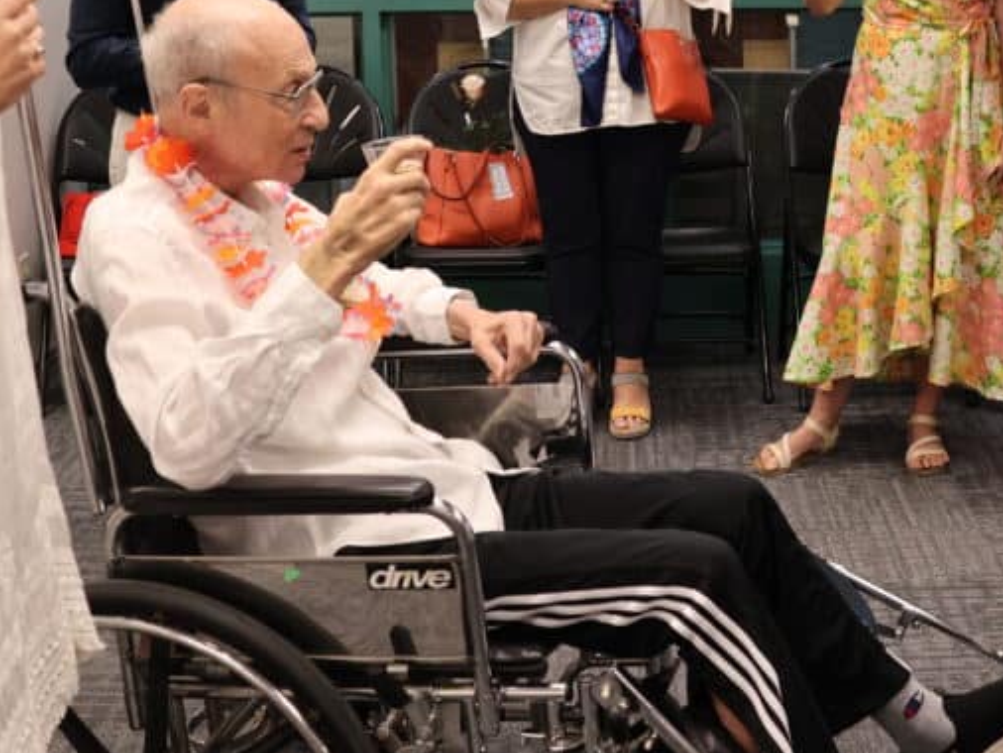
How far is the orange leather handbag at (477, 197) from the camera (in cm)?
439.1
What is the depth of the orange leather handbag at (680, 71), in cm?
406.6
